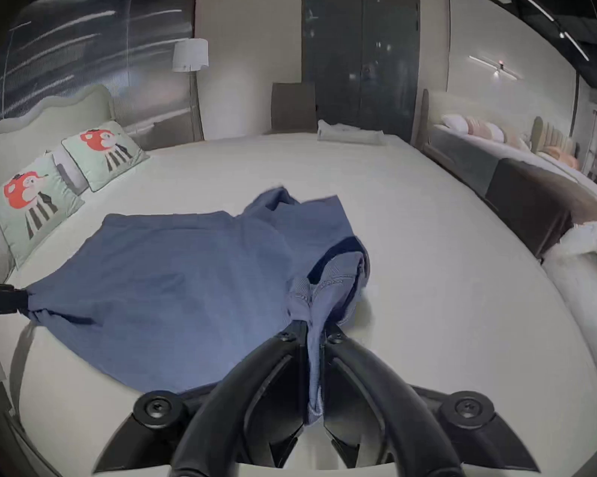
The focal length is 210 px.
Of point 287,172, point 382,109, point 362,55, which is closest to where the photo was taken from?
point 287,172

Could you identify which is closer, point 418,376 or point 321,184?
point 418,376

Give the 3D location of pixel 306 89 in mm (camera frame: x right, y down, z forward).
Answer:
(43, -1240, 1493)

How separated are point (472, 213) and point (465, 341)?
0.340 m

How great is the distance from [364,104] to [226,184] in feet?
7.954

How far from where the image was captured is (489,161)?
3.630 feet

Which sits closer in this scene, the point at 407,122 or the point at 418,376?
the point at 418,376

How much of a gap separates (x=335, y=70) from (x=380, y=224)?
2524 millimetres

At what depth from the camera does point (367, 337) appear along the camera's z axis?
20.1 cm

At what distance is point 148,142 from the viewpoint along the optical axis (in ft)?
5.190

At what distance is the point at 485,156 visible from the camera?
115.2cm

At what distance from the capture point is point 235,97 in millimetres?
2174

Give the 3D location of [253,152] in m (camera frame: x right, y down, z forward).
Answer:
(-0.181, -0.336, 0.783)

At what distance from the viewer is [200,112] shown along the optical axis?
7.384 ft

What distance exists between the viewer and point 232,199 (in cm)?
46.5

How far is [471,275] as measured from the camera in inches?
9.63

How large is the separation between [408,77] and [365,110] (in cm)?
72.8

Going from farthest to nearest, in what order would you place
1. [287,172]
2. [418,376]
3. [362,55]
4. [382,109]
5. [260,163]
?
[382,109] > [362,55] > [260,163] > [287,172] > [418,376]

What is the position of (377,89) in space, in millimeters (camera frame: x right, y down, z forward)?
(915, -1812, 2041)

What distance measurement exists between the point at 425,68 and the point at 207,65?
2512mm

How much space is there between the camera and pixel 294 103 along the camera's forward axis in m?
1.545

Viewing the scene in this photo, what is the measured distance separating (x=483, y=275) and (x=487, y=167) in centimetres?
158.0

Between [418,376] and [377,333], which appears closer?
[418,376]
